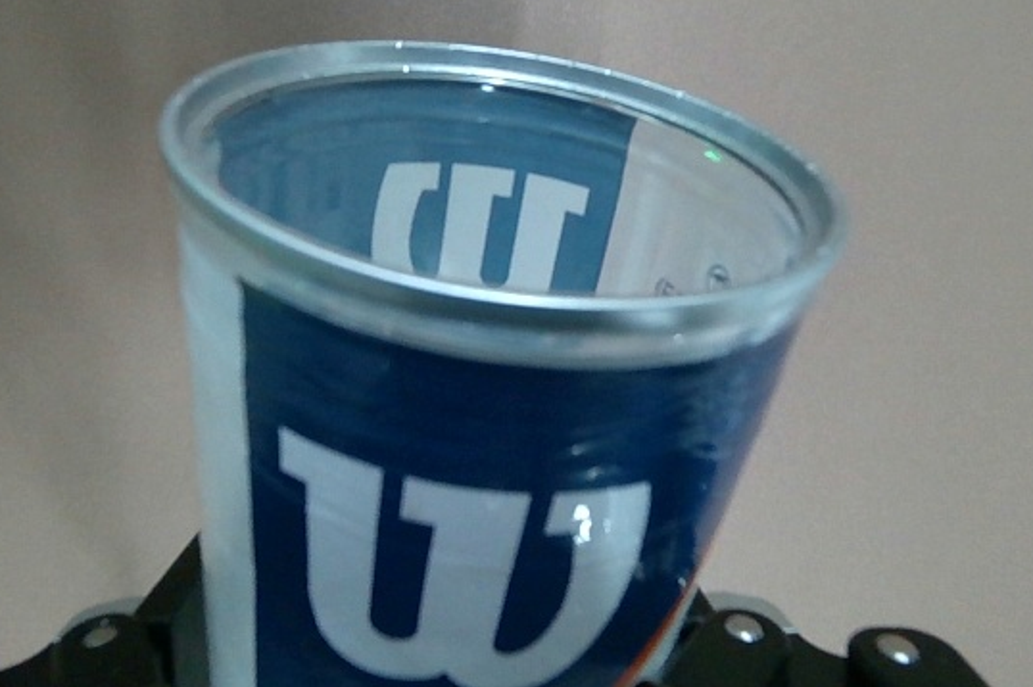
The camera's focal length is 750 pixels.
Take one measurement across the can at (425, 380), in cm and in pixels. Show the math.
Physical size ≈ 10.0 cm
Opposite edges: (192, 380), (774, 380)
Apparent size = 774 − 192 = 582 px
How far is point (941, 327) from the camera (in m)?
0.251
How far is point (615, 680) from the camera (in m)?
0.100
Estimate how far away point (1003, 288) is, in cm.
25.0
